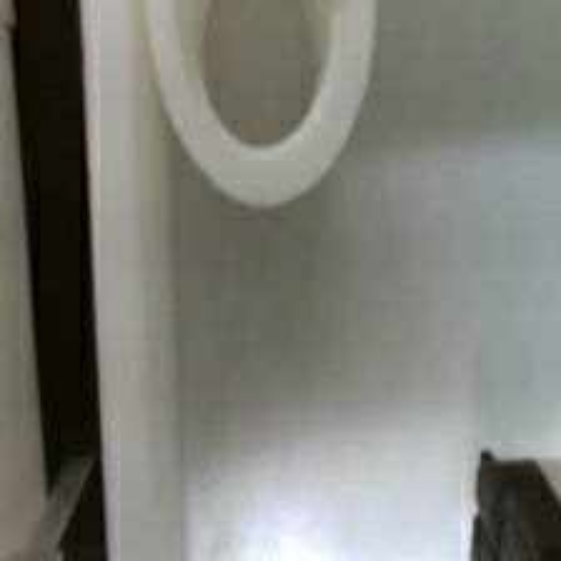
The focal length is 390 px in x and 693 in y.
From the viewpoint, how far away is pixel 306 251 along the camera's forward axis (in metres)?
0.087

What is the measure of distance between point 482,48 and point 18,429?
0.105m

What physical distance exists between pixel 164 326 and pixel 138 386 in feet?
0.052

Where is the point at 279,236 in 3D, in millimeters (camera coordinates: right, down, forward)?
(-1, -5, 86)

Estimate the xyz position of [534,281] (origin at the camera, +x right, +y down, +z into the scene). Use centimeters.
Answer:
(5.8, 0.1, 9.2)

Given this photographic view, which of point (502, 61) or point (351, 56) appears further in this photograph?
point (502, 61)

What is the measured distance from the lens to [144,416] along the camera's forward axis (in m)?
0.063

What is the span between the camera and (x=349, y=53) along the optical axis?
61mm

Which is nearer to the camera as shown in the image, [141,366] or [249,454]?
[141,366]

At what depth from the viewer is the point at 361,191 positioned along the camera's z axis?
0.288ft

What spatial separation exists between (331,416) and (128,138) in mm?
54

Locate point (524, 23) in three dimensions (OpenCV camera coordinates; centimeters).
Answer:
(5.4, -3.2, 8.9)

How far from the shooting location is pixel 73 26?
0.082 metres

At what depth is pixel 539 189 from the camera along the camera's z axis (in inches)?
3.60

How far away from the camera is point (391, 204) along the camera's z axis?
8.8cm

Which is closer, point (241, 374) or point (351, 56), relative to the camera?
point (351, 56)

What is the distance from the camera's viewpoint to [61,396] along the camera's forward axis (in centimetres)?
7.7

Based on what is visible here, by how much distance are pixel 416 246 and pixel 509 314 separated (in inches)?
0.95

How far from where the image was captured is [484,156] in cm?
9.0

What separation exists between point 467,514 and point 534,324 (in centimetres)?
3.0

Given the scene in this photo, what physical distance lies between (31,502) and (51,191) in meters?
0.035
